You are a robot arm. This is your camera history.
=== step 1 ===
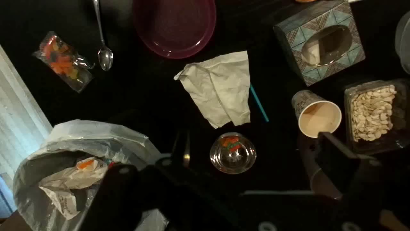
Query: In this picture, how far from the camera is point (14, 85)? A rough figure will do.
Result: approx. 150 cm
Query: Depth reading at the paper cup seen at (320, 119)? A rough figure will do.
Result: approx. 58 cm
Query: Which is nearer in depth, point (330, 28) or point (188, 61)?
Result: point (330, 28)
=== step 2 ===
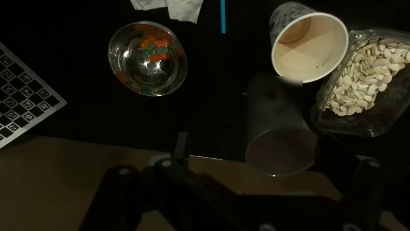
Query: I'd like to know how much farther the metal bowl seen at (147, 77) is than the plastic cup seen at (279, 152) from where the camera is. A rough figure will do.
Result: approx. 8 cm
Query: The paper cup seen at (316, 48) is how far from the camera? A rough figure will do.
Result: approx. 34 cm
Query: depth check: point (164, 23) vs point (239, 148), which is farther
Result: point (239, 148)
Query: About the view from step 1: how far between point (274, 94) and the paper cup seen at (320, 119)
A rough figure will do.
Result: approx. 13 cm
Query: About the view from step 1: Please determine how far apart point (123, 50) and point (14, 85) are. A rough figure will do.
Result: approx. 137 cm
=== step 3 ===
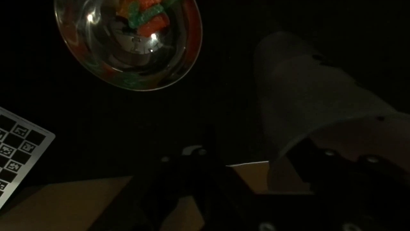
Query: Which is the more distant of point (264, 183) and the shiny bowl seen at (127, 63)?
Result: point (264, 183)
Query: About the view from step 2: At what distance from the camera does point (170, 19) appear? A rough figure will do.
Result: approx. 38 cm
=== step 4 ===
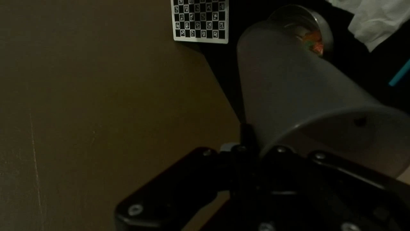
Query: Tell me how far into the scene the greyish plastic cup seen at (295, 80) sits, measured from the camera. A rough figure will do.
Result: approx. 15 cm
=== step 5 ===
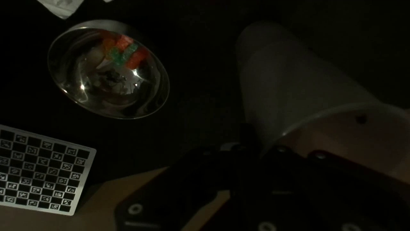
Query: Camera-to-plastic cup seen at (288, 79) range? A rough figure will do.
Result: approx. 15 cm
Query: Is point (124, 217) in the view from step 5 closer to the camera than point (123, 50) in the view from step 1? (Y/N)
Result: Y
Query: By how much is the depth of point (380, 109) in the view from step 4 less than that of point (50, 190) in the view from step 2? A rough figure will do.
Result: 35 cm
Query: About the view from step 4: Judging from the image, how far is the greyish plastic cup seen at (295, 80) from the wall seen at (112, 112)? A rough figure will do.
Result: approx. 44 cm
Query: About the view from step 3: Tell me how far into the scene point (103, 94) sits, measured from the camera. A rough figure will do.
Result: approx. 31 cm
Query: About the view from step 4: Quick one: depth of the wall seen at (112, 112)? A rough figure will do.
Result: approx. 50 cm
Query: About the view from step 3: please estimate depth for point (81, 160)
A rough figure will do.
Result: approx. 39 cm
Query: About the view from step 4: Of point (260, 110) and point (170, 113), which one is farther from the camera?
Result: point (170, 113)
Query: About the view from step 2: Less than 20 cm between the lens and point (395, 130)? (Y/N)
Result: N
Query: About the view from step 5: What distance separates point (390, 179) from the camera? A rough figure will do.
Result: approx. 10 cm
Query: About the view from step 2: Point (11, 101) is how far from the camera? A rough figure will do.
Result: approx. 47 cm
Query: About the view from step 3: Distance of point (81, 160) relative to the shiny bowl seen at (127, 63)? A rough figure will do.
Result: approx. 24 cm
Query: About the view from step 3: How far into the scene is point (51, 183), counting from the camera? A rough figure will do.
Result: approx. 42 cm
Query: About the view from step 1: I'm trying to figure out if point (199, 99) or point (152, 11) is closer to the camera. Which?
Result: point (152, 11)
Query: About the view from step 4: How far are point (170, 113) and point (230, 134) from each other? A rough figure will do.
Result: approx. 15 cm
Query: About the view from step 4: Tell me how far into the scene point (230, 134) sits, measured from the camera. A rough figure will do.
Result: approx. 55 cm
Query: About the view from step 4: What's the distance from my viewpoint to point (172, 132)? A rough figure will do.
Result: approx. 51 cm
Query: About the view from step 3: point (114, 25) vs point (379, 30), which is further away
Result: point (379, 30)
